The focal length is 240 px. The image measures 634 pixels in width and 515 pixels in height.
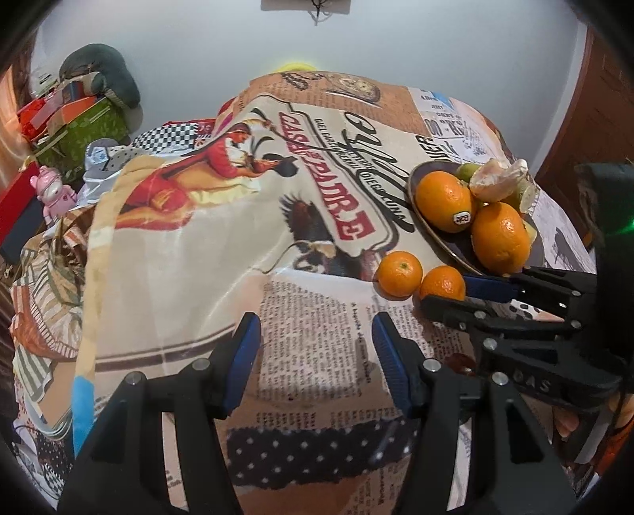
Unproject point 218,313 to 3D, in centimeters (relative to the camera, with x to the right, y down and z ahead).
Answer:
(-7.2, 4.2, 16.3)

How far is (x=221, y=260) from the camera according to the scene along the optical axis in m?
0.173

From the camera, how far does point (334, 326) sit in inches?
6.08

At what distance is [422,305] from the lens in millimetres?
153

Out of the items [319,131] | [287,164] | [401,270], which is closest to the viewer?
[401,270]

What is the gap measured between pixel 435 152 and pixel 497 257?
0.276m

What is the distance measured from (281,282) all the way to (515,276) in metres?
0.176

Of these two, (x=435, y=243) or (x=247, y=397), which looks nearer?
(x=247, y=397)

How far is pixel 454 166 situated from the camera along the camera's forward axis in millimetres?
279

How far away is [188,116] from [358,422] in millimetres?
1468

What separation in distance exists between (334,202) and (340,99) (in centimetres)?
28.5

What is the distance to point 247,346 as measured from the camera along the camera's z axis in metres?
0.096

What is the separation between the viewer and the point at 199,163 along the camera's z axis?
0.635ft

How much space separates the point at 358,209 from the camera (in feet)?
0.725

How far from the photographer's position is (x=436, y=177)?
0.195 m

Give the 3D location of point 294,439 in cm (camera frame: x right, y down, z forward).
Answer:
(-1.3, 10.2, 10.6)

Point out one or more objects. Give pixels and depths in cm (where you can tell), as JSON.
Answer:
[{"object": "wooden door", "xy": [594, 126]}, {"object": "green box", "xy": [81, 136]}, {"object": "printed tablecloth", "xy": [206, 253], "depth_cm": 16.9}, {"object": "grey cushion", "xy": [105, 75]}, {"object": "pale wall", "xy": [396, 43]}]

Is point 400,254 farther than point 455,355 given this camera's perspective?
Yes
